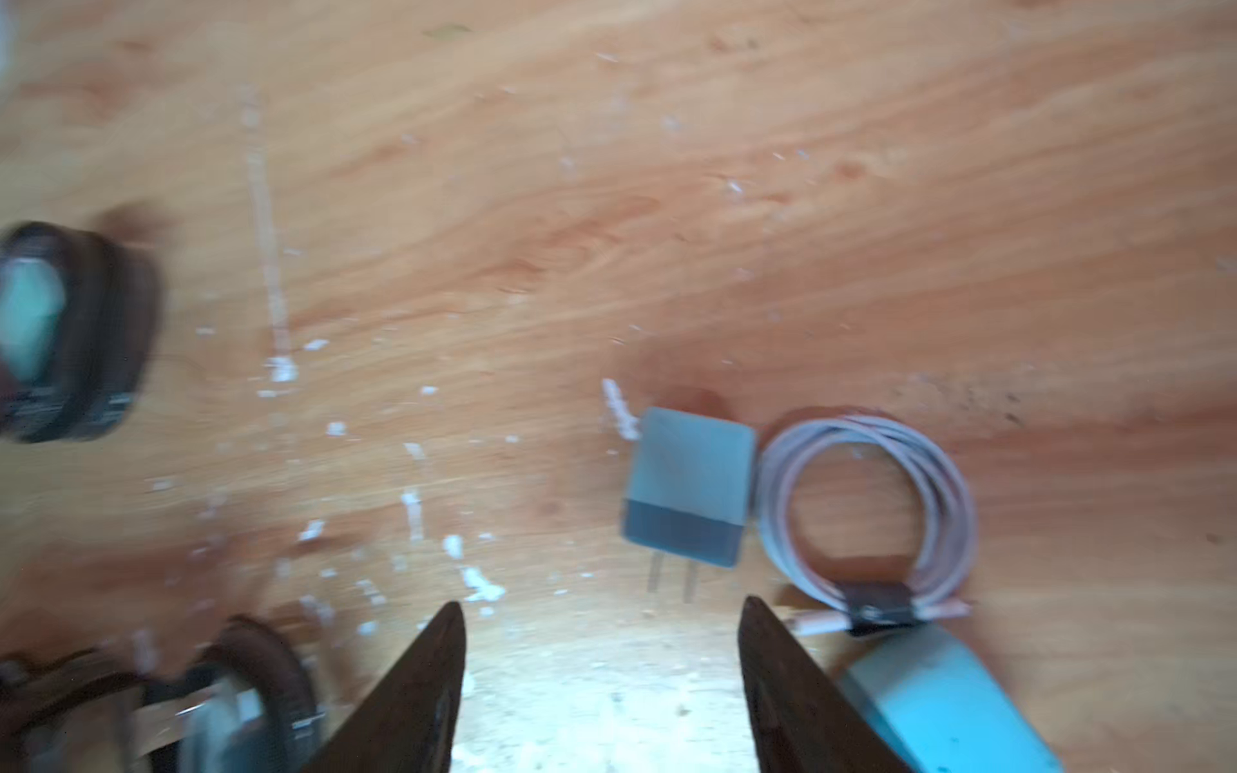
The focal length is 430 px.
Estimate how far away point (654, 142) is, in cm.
20.0
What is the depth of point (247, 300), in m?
0.232
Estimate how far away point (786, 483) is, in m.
0.161
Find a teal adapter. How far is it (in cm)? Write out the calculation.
Pixel: (688, 495)
Edges: (629, 475), (751, 498)
Apparent size = sqrt((751 - 629)**2 + (498 - 475)**2) = 124 px
Real size ~ 4.2 cm
Distance from the camera = focal length * real size / apparent size = 430 * 4.2 / 124 = 14.6 cm
